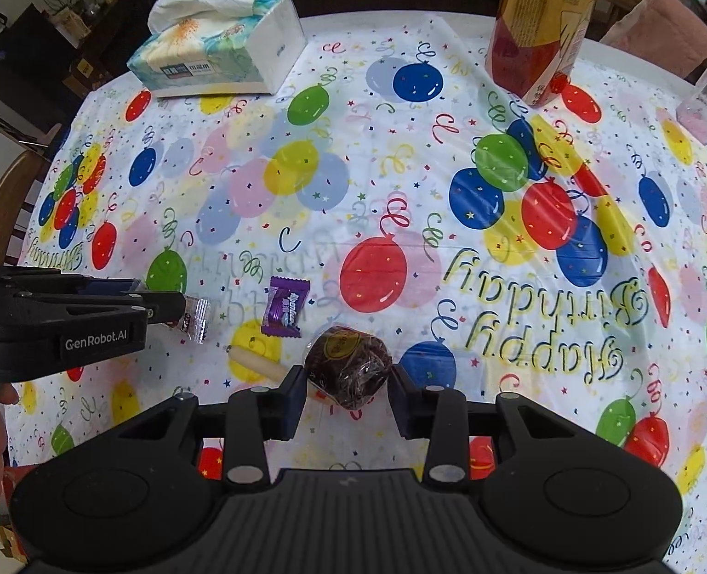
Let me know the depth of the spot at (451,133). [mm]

Somewhere near 237mm.

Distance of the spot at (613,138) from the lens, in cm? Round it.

22cm or so.

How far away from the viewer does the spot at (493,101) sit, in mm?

229mm or so.

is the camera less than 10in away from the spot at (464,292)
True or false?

True.

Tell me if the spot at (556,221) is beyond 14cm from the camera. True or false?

True.

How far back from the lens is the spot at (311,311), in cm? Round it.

Close to 23cm.

